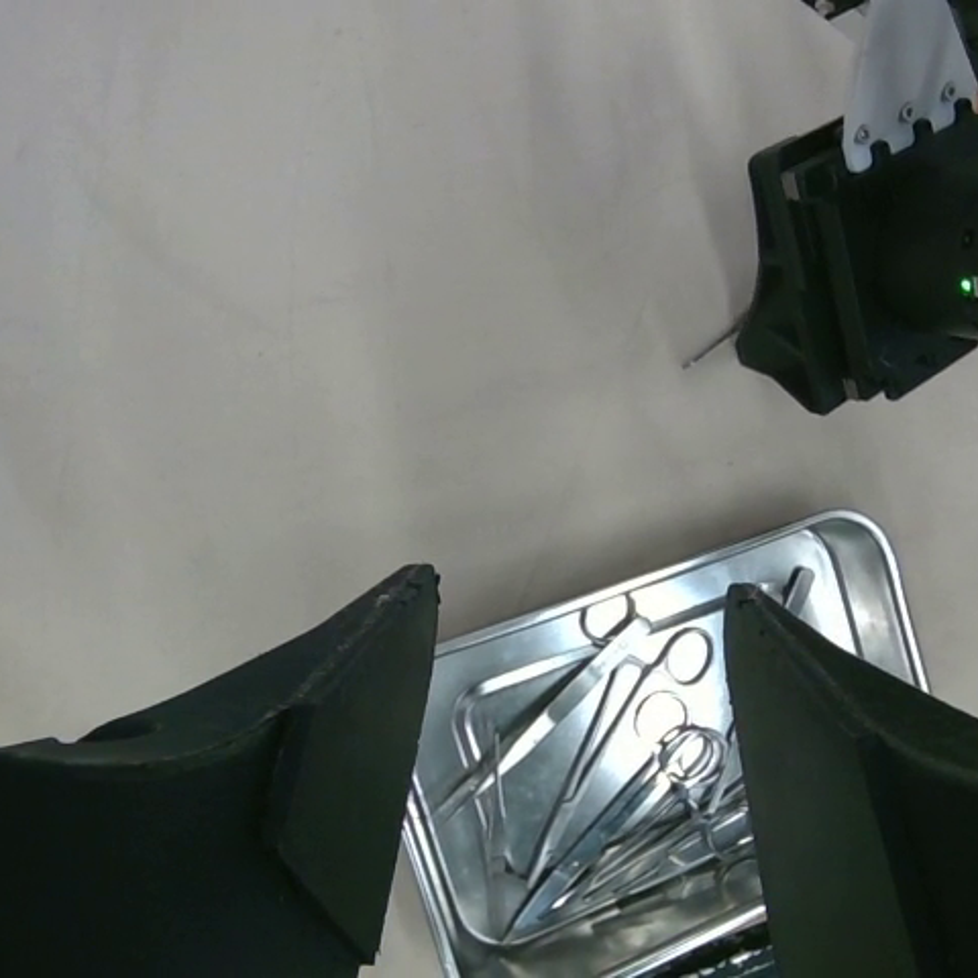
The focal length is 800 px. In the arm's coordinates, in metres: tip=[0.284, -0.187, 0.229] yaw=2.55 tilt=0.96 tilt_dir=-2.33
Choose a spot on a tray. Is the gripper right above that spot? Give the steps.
Tray: pixel (498, 673)
Spot straight below the gripper: (470, 566)
Gap right in the image ≈ 0.015 m
Gap up in the image ≈ -0.047 m
Image right, in the arm's axes = (cos(yaw), sin(yaw)) = (cos(2.55), sin(2.55)) = (-0.830, 0.558)
Image up, in the arm's axes = (-sin(yaw), cos(yaw)) = (-0.558, -0.830)
Move = gap right × image right + gap up × image up = 0.015 × (-0.830, 0.558) + (-0.047) × (-0.558, -0.830) = (0.014, 0.047) m
New position = tip + move = (0.284, -0.187) + (0.014, 0.047) = (0.298, -0.140) m
Distance to move = √(0.014² + 0.047²) = 0.049 m
Lined up (within 0.02 m)? 0.049 ≥ 0.02, so no
